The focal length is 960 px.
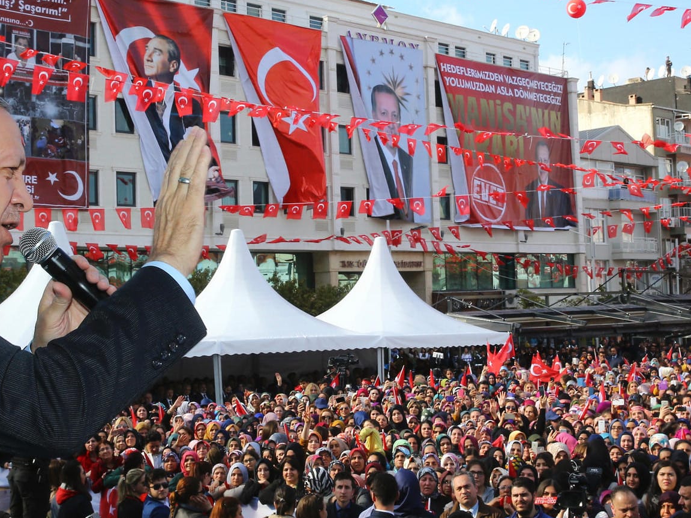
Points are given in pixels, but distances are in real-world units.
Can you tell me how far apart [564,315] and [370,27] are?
15.8 m

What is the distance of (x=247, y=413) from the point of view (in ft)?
50.6

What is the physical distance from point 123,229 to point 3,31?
311 inches

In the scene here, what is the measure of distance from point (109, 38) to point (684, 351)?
20910mm

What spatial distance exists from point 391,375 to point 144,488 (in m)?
15.4

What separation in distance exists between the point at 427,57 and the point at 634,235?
60.7ft

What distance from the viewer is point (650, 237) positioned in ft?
174

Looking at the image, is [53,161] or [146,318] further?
[53,161]

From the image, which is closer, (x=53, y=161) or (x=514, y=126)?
(x=53, y=161)

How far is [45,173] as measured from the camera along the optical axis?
30808mm

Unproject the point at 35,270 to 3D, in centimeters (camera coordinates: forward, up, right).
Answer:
(1830, -22, -590)

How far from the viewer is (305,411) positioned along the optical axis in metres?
14.9

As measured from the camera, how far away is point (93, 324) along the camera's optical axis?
1.39 metres

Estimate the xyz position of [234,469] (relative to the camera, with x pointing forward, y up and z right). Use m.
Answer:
(8.78, -1.93, -1.01)

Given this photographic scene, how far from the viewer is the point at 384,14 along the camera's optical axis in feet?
103

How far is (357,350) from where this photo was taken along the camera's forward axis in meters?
26.2

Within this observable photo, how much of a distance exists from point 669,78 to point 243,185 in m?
35.2

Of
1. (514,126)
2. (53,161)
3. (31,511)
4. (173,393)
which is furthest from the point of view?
(514,126)

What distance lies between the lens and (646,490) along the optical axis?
805cm

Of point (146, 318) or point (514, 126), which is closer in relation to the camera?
point (146, 318)

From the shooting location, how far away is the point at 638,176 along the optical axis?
5135 cm

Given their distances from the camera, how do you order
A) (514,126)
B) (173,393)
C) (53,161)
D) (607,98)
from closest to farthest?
1. (173,393)
2. (53,161)
3. (514,126)
4. (607,98)

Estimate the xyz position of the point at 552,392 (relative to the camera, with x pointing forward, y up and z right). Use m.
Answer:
(16.11, -2.23, 3.47)
